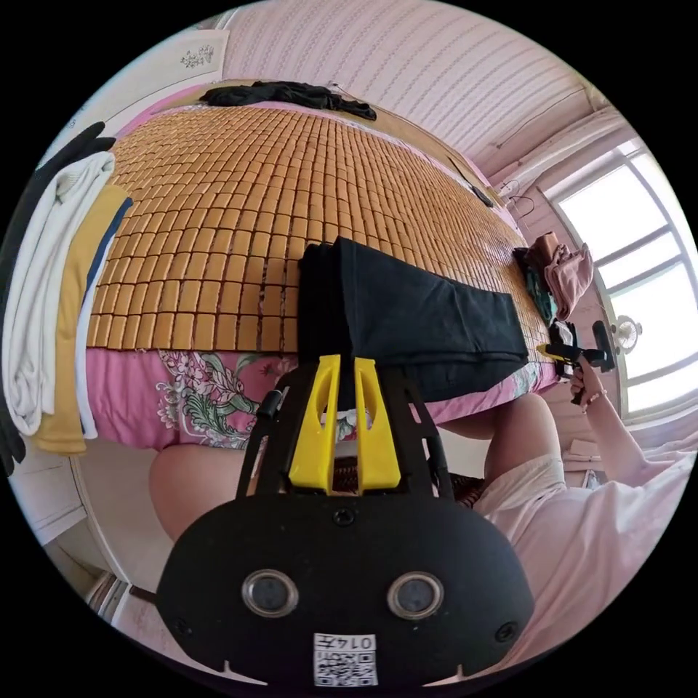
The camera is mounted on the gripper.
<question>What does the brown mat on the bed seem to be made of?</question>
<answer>It seems to be made of small bamboo or wooden tiles joined together.</answer>
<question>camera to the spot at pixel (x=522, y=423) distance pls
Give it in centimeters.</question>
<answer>41.4</answer>
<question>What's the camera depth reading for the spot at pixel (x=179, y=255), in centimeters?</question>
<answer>18.6</answer>
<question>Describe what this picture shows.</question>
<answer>A fisheye view from a gripper with yellow jaws shows a folded dark garment on a tiled mat over a pink floral bed, with other clothes around it and a seated person holding another device near a window.</answer>
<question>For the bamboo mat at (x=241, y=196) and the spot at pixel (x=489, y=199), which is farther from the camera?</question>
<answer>spot at pixel (x=489, y=199)</answer>
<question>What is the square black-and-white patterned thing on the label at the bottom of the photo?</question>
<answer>It is a QR code.</answer>
